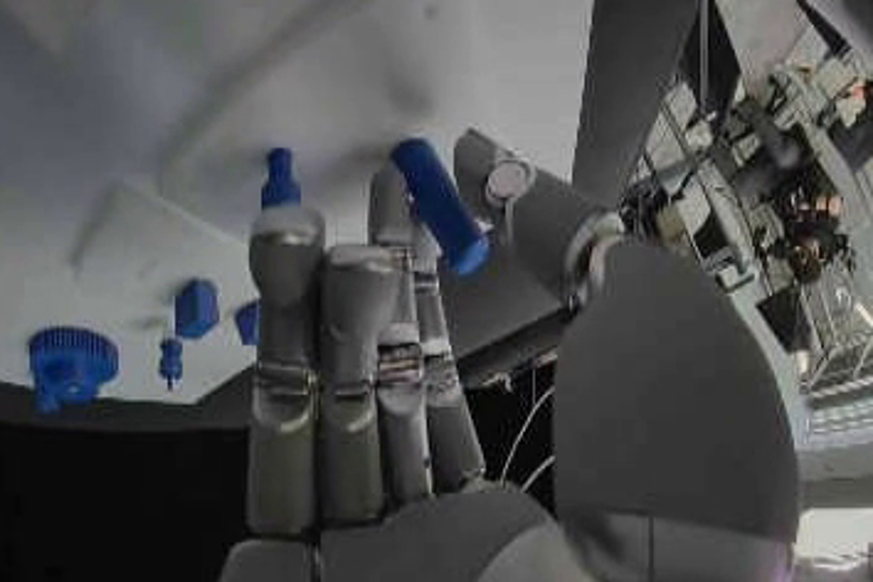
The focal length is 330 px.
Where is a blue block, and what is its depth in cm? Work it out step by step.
Location: (196, 309)
Endpoints: (197, 279), (197, 336)
Apparent span = 336 - 279 = 57 px
Physical span ≈ 2.1 cm
Depth = focal length × physical span / apparent span = 330 × 2.1 / 57 = 12.2 cm
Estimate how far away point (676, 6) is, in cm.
11.6
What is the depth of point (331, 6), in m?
0.07
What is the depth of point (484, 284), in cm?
32.5
